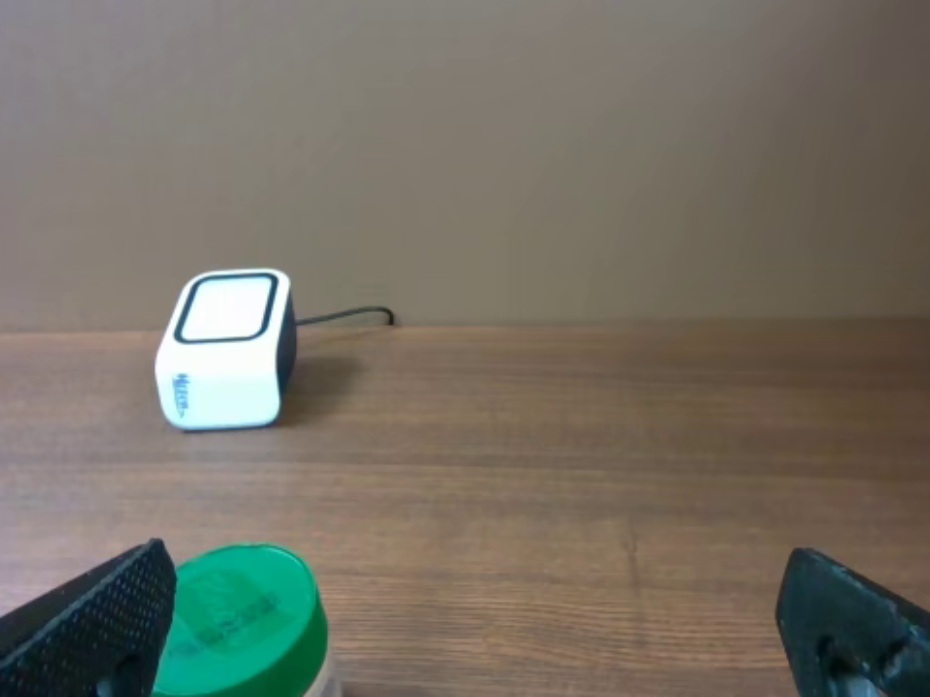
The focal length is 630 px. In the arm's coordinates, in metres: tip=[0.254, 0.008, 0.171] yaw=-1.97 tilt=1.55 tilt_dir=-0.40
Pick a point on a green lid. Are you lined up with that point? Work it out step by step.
Green lid: at (247, 636)
Where the gripper would land if lowered straight down: below the image
Gap right in the image: about -0.078 m
Gap up in the image: about 0.072 m
Image right, in the arm's axes = (cos(yaw), sin(yaw)) = (cos(-1.97), sin(-1.97)) = (-0.389, -0.921)
Image up, in the arm's axes = (-sin(yaw), cos(yaw)) = (0.921, -0.389)
Move = gap right * image right + gap up * image up = -0.078 * (-0.389, -0.921) + 0.072 * (0.921, -0.389) = (0.097, 0.044) m
Goal = tip + move = (0.254, 0.008) + (0.097, 0.044) = (0.351, 0.052) m
Length of the move = sqrt(0.097^2 + 0.044^2) = 0.107 m
Lined up (within 0.02 m)? 0.107 >= 0.02, so no
